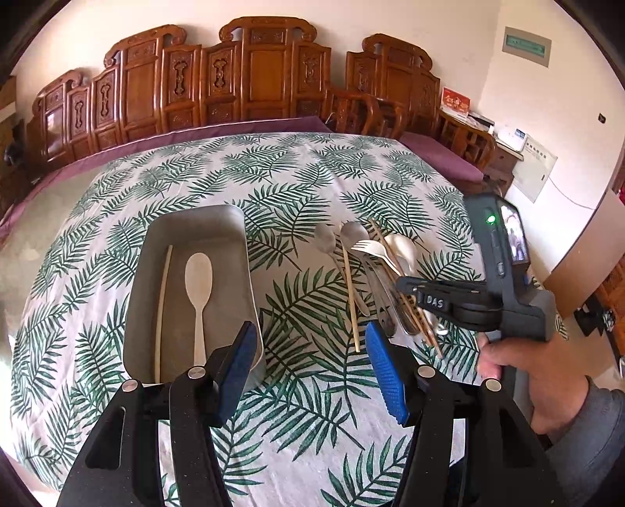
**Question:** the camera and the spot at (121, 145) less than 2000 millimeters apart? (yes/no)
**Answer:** yes

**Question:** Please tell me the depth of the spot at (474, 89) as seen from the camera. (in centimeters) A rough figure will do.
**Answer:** ~118 centimeters

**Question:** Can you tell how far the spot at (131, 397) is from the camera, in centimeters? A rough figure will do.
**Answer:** ~6 centimeters

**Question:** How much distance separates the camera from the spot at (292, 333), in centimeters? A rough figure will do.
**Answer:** ~23 centimeters

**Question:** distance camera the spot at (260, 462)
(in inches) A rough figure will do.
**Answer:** ~6 inches

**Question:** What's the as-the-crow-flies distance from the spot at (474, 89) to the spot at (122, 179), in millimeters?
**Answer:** ~2251 millimeters

